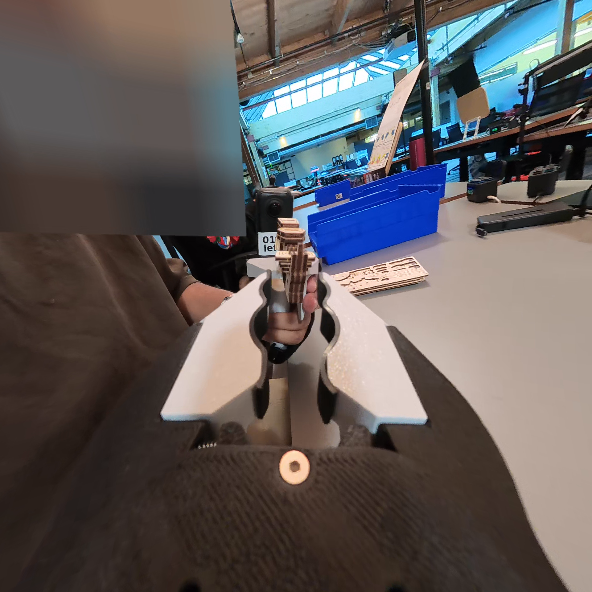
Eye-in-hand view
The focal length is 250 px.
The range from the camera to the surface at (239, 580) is 1.5 inches.
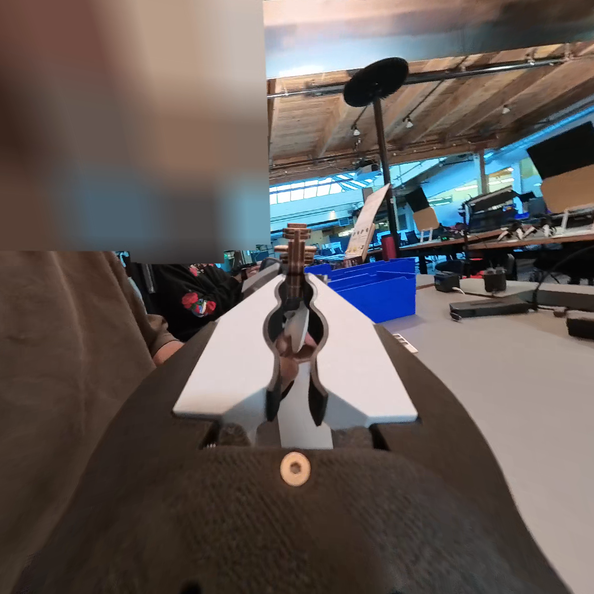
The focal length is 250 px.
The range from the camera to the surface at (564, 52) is 155.4 inches.
